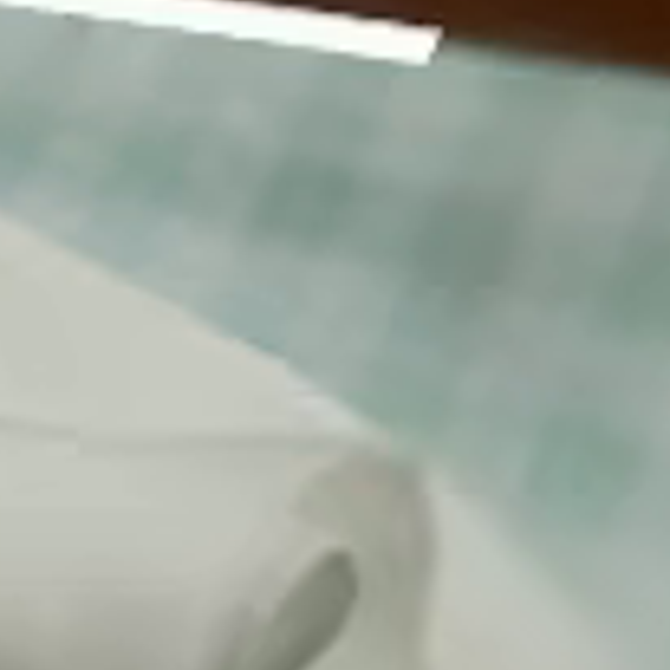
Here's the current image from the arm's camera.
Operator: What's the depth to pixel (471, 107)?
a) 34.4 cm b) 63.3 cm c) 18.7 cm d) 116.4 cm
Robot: b
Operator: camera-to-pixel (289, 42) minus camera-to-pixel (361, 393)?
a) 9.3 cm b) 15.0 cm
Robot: a
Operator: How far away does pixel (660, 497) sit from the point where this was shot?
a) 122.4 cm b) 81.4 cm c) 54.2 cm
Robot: c
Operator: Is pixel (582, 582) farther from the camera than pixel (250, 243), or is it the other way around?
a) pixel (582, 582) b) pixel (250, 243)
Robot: b
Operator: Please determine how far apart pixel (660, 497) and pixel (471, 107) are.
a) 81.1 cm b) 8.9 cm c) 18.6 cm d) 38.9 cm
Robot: c
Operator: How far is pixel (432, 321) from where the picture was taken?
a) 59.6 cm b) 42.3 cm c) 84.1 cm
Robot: a
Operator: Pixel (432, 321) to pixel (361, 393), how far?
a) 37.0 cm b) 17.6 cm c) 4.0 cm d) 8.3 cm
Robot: c
